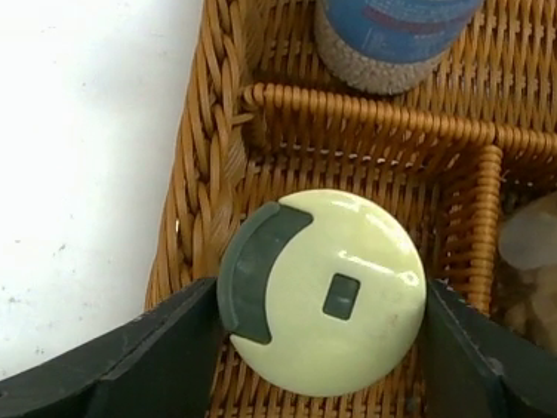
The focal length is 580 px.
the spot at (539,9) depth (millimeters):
262
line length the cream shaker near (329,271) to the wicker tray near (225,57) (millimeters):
103
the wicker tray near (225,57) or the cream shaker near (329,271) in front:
cream shaker
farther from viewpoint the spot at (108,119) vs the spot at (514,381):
spot at (108,119)
